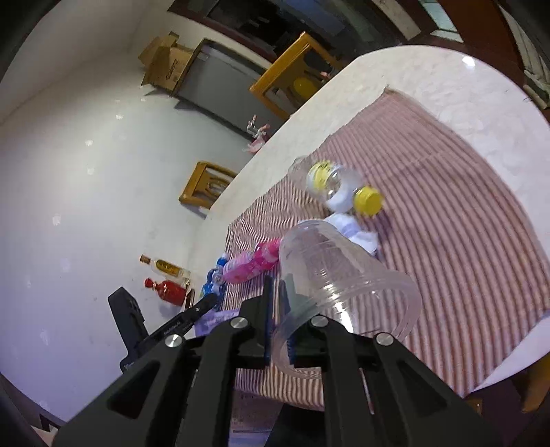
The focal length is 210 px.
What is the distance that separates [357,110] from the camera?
1.253 ft

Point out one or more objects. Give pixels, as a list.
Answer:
- clear plastic cup (344,285)

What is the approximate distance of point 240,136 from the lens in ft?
6.577

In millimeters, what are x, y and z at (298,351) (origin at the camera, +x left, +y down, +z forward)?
(-7, 42, 62)

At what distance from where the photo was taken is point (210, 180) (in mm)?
1395

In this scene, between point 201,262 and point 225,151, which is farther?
point 225,151

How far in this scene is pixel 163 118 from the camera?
1.422 meters

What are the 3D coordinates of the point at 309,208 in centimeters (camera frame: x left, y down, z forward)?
(-5.6, -3.2, 36.6)

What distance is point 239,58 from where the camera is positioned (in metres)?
1.464

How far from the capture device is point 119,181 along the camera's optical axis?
97.5cm

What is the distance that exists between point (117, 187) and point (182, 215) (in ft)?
1.500

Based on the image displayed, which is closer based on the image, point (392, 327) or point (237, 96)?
point (392, 327)

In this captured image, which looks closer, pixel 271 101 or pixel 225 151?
pixel 271 101

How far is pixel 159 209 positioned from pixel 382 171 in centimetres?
118.4

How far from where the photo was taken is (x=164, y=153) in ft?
4.226

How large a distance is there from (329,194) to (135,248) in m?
1.038

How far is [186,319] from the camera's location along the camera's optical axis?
0.220 m

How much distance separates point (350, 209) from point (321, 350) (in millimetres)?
247
